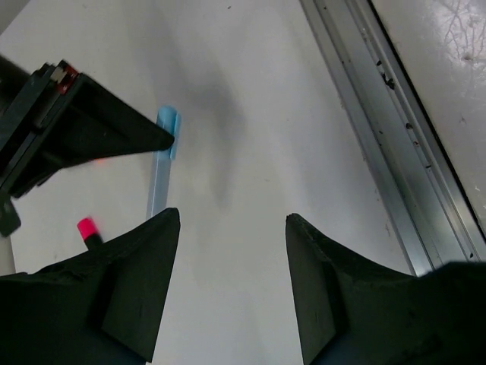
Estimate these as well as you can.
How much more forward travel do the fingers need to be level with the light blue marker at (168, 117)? About 11.9 cm.
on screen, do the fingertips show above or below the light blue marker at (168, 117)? Below.
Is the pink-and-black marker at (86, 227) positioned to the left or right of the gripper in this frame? Left.
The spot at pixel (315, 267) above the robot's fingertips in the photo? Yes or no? No.
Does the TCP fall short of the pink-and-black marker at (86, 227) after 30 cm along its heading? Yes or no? No.
